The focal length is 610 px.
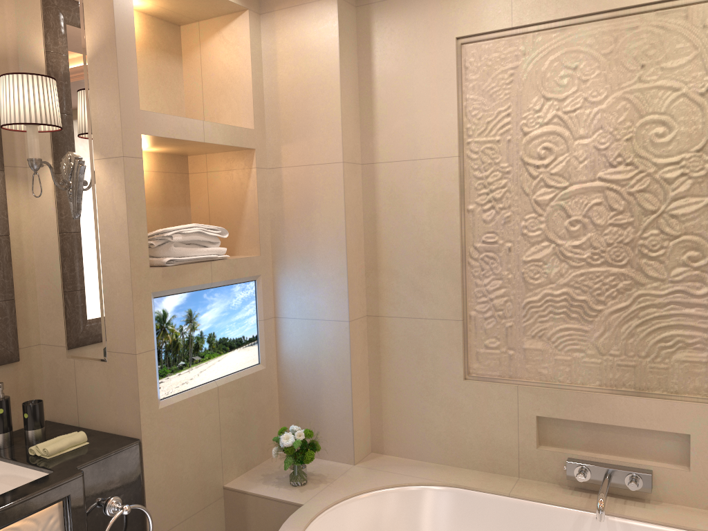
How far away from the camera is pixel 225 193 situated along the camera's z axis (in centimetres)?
264

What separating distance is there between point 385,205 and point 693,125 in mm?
1131

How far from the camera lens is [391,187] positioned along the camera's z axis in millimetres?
2508

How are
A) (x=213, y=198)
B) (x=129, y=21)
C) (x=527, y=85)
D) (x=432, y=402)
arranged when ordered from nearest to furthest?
(x=129, y=21), (x=527, y=85), (x=432, y=402), (x=213, y=198)

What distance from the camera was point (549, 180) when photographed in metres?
2.23

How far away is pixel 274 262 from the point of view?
8.66ft

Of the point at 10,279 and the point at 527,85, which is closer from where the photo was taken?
the point at 10,279

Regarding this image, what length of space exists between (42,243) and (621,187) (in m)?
2.04

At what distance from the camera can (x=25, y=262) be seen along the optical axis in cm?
218

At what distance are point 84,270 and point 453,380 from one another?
144 centimetres

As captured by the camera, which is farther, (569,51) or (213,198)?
(213,198)

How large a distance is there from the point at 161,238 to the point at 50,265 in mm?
417

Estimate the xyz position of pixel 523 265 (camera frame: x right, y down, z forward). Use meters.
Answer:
(0.64, 0.00, 2.30)

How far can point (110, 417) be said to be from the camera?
2.09 meters

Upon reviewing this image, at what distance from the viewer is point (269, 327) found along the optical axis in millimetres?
2632

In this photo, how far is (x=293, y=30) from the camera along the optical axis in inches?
98.1

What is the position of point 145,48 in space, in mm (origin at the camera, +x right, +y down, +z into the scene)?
(-852, -889, 2507)

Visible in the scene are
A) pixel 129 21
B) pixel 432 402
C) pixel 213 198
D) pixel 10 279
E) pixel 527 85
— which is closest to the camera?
pixel 129 21

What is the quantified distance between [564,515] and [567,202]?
1096 mm

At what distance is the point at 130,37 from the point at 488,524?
2.08m

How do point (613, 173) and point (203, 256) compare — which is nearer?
point (613, 173)

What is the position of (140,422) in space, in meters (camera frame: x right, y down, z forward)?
(-0.70, 0.52, 2.02)

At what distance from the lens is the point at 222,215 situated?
2.66 m
